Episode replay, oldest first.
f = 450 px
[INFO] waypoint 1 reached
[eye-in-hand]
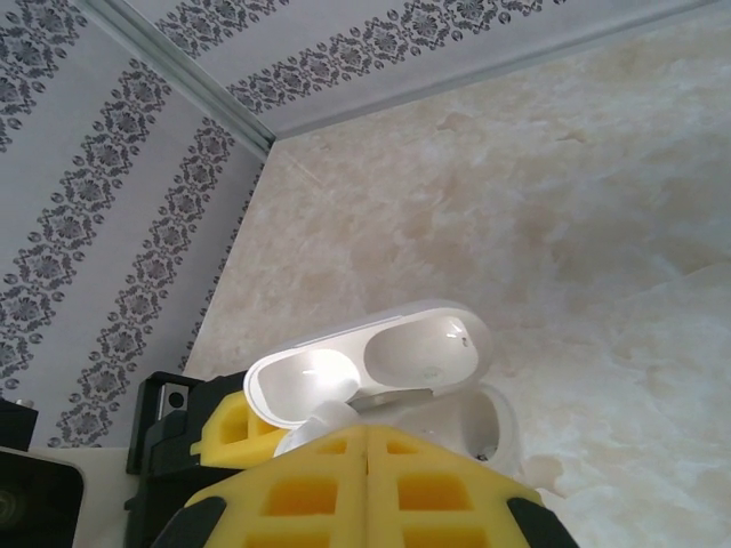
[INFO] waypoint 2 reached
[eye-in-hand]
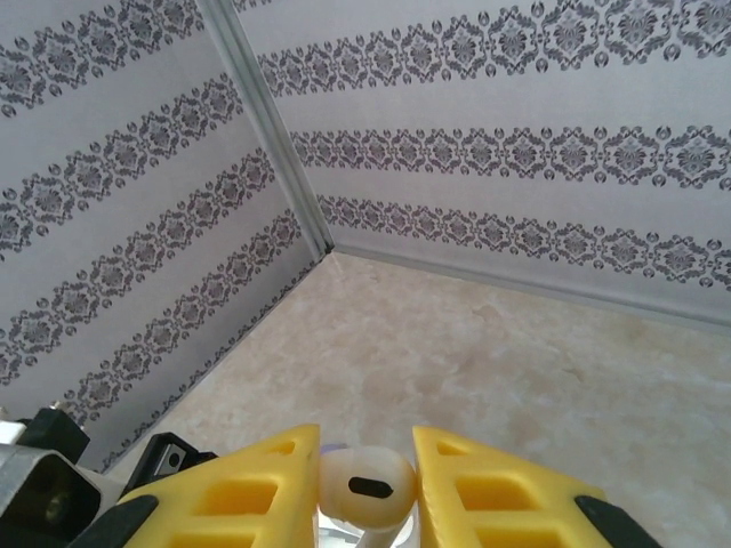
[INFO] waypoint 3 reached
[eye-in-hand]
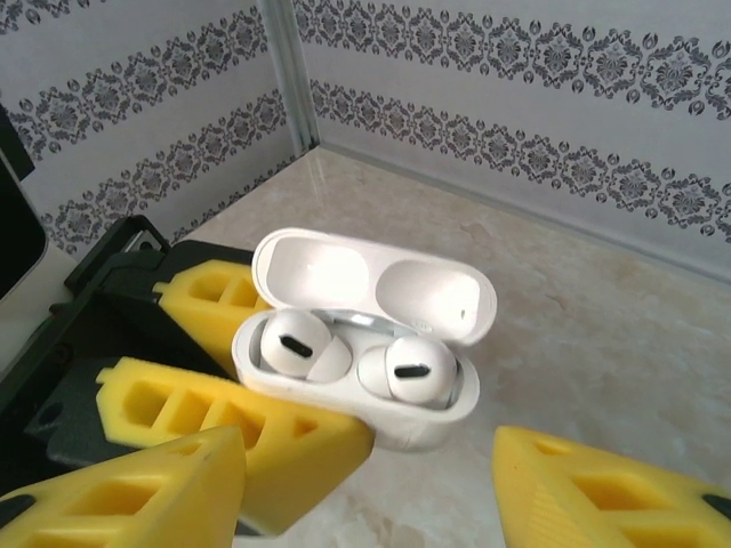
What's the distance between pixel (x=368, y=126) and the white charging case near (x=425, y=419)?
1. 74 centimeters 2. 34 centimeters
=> 1
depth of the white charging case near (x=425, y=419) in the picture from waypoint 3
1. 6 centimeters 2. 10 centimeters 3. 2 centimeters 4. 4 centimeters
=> 2
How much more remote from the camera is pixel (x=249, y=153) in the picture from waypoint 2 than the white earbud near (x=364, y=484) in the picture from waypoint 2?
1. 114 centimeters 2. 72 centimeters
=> 2
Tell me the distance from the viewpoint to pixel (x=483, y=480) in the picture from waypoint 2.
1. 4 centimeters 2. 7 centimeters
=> 2
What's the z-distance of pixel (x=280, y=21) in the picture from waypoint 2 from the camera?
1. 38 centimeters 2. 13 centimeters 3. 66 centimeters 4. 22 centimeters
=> 3
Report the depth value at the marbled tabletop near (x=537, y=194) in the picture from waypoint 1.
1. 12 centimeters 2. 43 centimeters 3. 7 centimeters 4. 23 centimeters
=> 2
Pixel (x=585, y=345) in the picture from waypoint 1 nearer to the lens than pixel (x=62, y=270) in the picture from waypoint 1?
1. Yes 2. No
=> 1
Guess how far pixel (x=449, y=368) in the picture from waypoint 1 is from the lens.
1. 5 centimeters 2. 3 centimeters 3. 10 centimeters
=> 3
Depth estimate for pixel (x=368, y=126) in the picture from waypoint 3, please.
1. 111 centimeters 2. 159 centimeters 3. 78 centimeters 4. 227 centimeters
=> 3
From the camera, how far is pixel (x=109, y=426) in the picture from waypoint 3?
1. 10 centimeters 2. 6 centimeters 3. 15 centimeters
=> 1
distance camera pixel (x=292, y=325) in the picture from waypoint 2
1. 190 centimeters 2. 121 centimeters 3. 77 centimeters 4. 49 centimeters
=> 3
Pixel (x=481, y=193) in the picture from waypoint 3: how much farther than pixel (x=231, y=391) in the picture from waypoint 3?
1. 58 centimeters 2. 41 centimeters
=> 1
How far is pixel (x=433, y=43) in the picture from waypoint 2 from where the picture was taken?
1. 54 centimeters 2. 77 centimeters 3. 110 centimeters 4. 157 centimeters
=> 1
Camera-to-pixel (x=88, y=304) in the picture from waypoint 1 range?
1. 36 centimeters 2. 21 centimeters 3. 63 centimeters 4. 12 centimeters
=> 3
